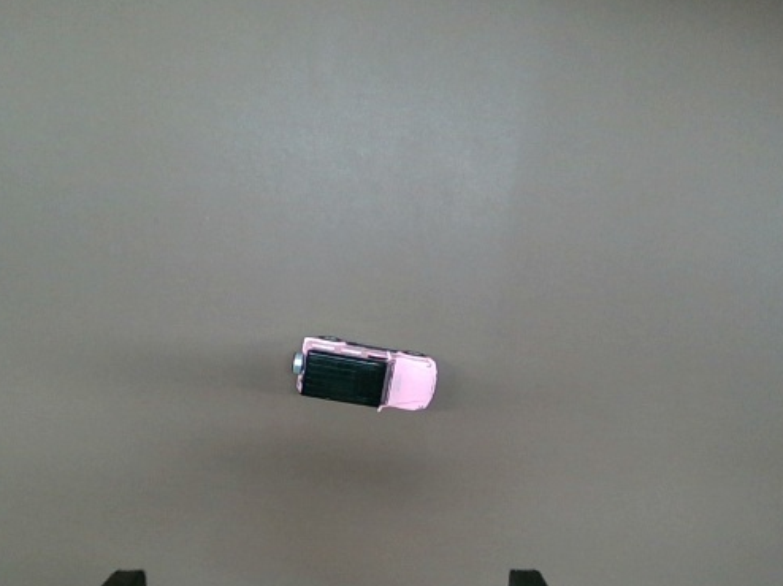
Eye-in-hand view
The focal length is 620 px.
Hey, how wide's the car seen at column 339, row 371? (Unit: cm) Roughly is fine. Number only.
5
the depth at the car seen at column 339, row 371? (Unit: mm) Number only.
533
